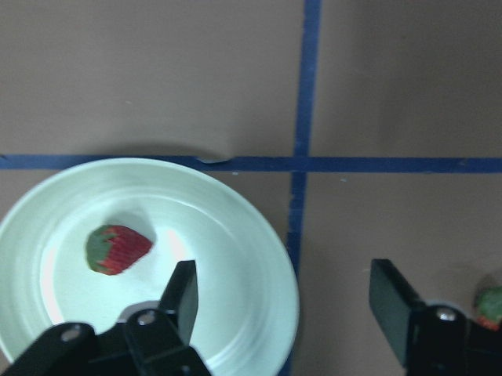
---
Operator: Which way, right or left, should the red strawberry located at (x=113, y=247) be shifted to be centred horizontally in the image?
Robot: right
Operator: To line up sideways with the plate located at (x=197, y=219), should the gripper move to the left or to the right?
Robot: left
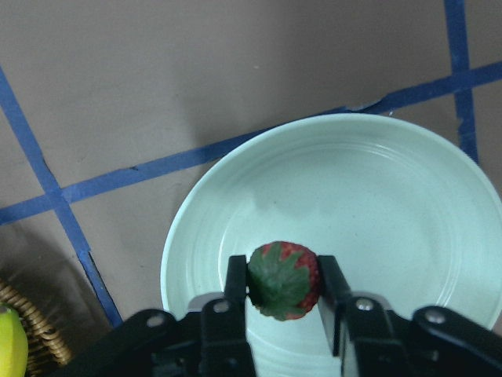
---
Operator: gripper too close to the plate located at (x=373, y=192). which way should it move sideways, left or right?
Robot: left
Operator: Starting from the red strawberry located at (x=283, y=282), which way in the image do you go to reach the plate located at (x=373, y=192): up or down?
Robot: up
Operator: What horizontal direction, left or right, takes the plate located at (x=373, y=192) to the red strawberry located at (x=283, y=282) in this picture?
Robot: left
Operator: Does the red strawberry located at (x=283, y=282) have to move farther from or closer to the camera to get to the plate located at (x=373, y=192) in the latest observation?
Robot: farther
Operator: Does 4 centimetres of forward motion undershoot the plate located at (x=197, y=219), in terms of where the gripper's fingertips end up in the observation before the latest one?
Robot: yes
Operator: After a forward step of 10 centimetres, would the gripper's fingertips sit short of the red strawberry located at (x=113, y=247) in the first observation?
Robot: no
